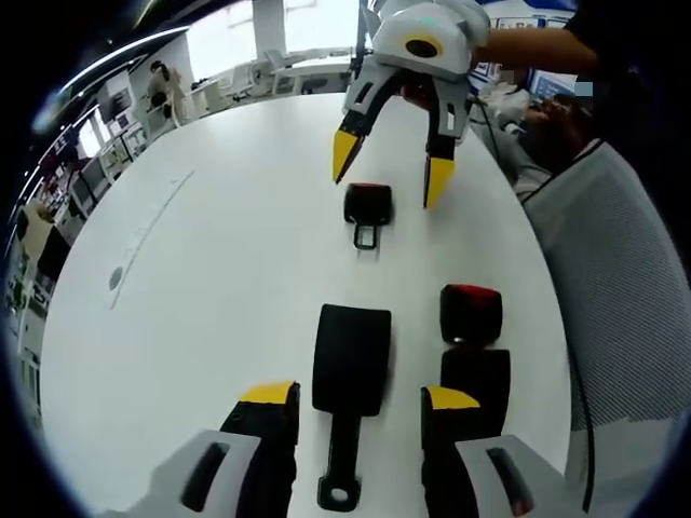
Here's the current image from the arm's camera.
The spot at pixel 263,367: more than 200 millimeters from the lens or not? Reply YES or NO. NO.
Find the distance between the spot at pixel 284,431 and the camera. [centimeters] 6.5 centimeters.
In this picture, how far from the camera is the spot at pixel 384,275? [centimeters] 20.0 centimeters.
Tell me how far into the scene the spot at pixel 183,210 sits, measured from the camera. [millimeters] It's 250 millimeters away.
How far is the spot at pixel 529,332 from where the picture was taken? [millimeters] Around 173 millimeters.
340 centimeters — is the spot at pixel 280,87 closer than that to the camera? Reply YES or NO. YES.
